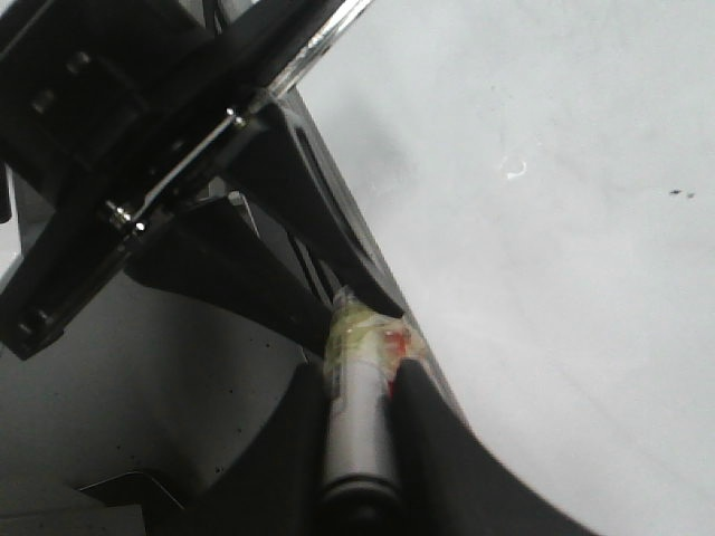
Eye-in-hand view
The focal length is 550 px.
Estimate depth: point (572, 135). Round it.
Estimated at 21 centimetres.

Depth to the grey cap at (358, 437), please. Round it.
About 9 centimetres from the camera.

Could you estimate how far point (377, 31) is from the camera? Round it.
It's about 29 centimetres away.

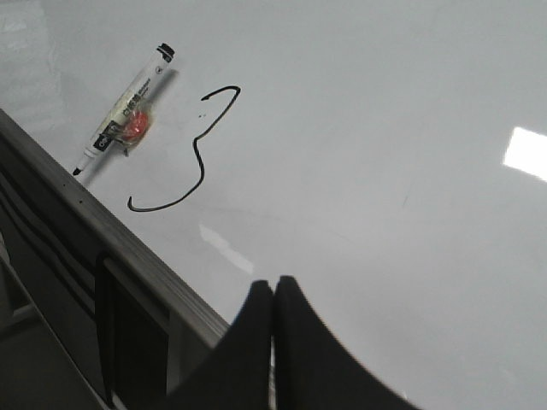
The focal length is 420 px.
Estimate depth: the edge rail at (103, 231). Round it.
Estimated at 34 centimetres.

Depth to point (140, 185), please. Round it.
About 35 centimetres from the camera.

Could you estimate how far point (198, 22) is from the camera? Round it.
It's about 40 centimetres away.

